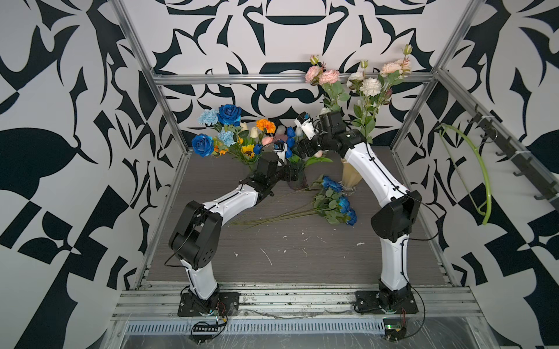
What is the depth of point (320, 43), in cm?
87.1
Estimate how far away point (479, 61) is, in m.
0.753
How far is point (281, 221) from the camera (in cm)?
95.4
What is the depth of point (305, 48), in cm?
87.3
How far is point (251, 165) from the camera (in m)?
0.903
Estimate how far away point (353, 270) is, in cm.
83.3
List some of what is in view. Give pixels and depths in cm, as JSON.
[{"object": "blue rose low", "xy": [343, 216], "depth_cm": 93.2}, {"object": "blue rose", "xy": [327, 182], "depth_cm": 102.5}, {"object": "black hook rail", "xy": [514, 150], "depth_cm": 61.1}, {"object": "green curved hose", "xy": [487, 219], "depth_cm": 68.6}, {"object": "mixed sunflower bouquet", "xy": [222, 130], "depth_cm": 66.8}]
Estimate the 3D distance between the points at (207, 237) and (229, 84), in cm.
74.5
